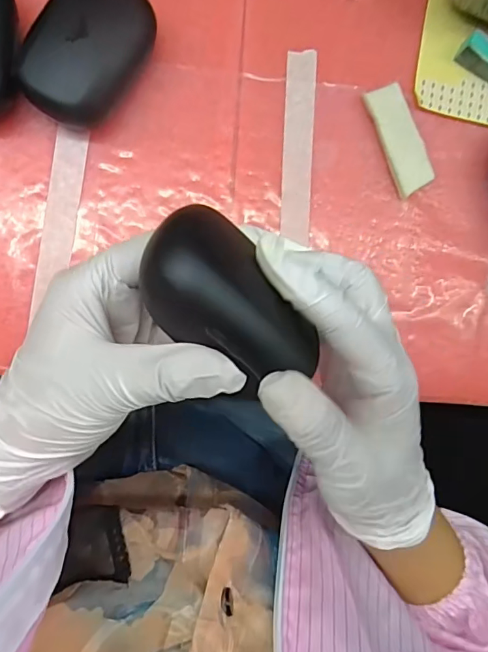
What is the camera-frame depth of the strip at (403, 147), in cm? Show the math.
Edge pixels: (380, 87), (418, 190)
Actual size across the view: about 7.1 cm
Apparent size = sqrt((418 - 380)^2 + (190 - 87)^2) = 110 px
Focal length: about 450 px
Depth = focal length * actual size / apparent size = 450 * 7.1 / 110 = 29.0 cm
